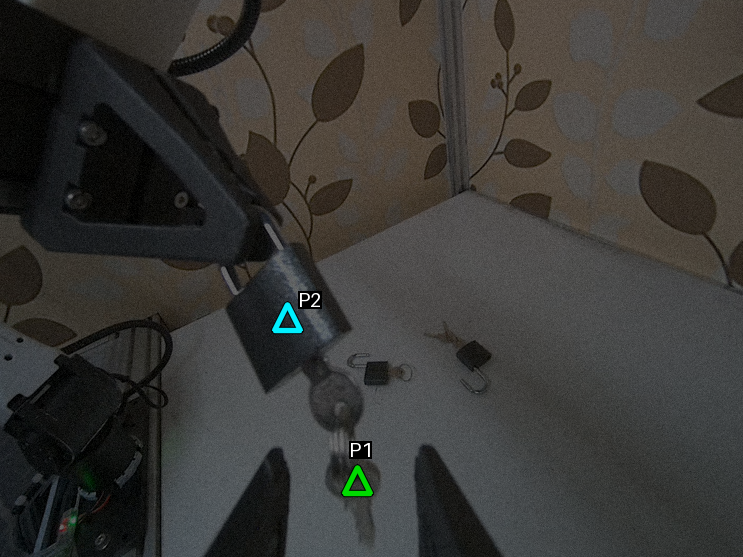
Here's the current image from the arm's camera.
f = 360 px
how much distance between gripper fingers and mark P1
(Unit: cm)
0.4 cm
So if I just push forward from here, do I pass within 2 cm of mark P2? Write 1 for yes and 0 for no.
0
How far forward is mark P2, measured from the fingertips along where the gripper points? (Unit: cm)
2.0 cm
